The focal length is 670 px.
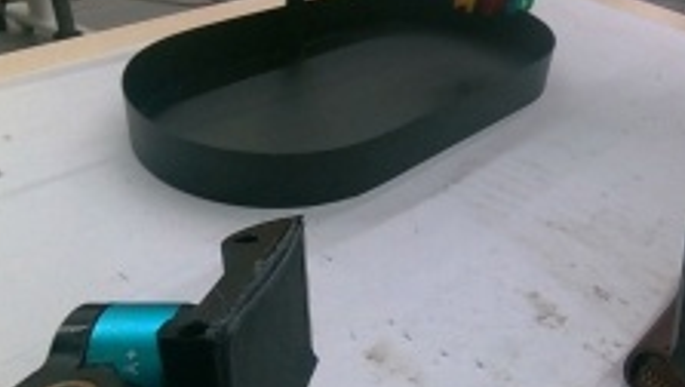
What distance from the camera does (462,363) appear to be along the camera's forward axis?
24.4 cm

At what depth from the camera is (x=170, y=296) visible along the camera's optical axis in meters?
0.272

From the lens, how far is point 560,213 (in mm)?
330

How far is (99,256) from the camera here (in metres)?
0.291

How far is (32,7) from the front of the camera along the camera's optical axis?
1987mm

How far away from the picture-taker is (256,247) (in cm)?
10.0

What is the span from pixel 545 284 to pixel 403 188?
92 millimetres

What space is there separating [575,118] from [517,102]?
1.58 inches

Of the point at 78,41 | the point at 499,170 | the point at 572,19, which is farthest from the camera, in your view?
the point at 572,19

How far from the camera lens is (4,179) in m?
0.335

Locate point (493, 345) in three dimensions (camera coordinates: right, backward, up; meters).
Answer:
(0.059, -0.252, -0.059)

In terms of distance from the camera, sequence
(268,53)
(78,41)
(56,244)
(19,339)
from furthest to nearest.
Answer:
(78,41), (268,53), (56,244), (19,339)

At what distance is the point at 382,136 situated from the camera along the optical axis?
32.7cm

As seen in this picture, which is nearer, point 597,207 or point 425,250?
point 425,250

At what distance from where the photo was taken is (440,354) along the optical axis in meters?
0.248

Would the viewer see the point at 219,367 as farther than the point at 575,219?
No

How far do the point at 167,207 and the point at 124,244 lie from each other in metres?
0.030

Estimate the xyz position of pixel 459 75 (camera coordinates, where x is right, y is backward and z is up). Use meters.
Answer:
(0.081, -0.458, 0.080)

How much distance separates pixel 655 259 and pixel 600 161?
0.090 m

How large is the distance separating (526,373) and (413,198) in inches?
4.70

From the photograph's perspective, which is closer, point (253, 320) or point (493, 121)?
point (253, 320)

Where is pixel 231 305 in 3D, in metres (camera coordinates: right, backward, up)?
(-0.013, -0.082, -0.014)

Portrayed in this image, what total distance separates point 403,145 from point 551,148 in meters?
0.099
